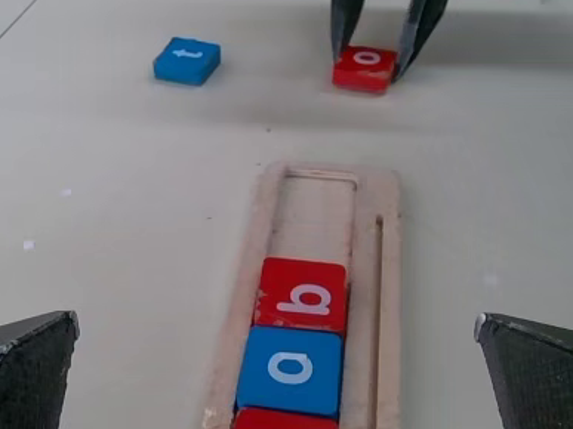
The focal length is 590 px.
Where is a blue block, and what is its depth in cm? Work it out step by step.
Location: (289, 366)
Endpoints: (241, 365), (340, 376)
Span in pixels = √((340 − 241)² + (376 − 365)²) = 100 px
Real span ≈ 3.2 cm
Depth = focal length × real span / span in pixels = 590 × 3.2 / 100 = 18.9 cm
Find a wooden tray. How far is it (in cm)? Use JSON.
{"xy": [319, 213], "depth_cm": 24.6}
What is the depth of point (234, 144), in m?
0.285
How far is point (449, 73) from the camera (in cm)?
32.1
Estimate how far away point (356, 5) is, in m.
0.321
